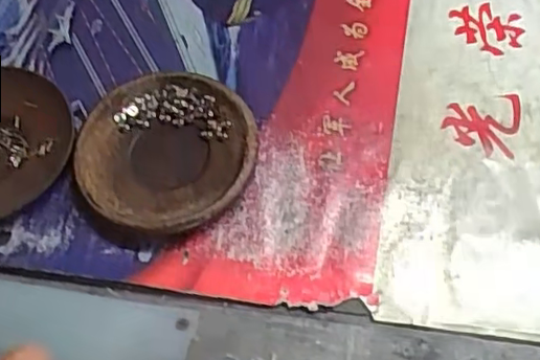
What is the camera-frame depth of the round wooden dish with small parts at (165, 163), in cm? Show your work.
Opposite edges: (74, 152), (257, 152)
Physical size parallel to the image plane ≈ 11.7 cm
Apparent size = 257 - 74 = 183 px
Focal length ≈ 670 px
Depth = focal length * physical size / apparent size = 670 * 11.7 / 183 = 42.8 cm
